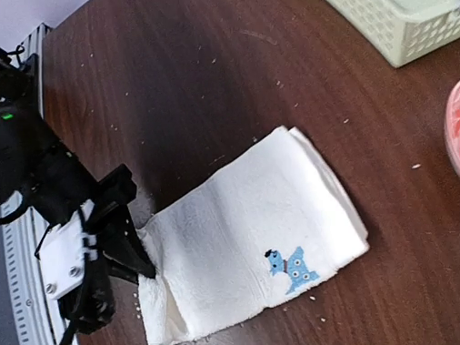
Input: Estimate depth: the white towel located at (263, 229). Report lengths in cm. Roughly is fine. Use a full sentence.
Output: Seen from the camera, the white towel located at (263, 229) lies at a depth of 26 cm.
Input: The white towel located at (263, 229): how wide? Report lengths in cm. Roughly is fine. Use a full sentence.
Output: For the white towel located at (263, 229), the width is 13 cm.
